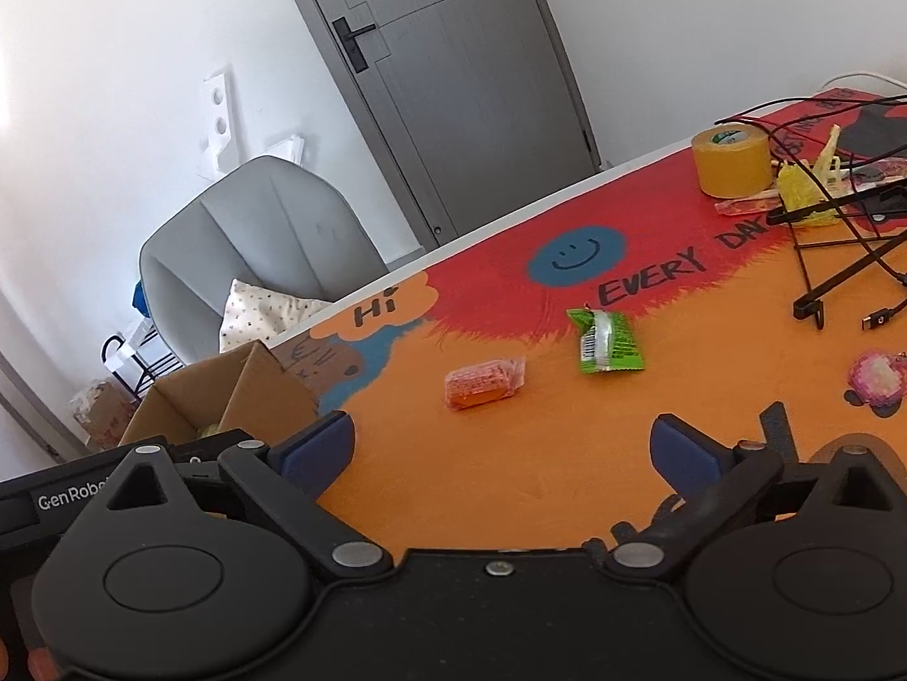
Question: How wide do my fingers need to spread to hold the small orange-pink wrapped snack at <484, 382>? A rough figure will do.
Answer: The width across the small orange-pink wrapped snack at <484, 382> works out to 29 mm.

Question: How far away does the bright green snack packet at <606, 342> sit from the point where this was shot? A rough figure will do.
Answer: The bright green snack packet at <606, 342> sits 312 mm from the camera.

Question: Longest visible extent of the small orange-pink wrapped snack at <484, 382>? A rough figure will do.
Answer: The length of the small orange-pink wrapped snack at <484, 382> is about 59 mm.

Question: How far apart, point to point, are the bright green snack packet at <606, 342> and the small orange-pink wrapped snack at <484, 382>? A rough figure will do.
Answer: The vector from the bright green snack packet at <606, 342> to the small orange-pink wrapped snack at <484, 382> has a length of 89 mm.

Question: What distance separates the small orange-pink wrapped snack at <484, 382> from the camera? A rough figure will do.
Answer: The small orange-pink wrapped snack at <484, 382> is at a depth of 335 mm.

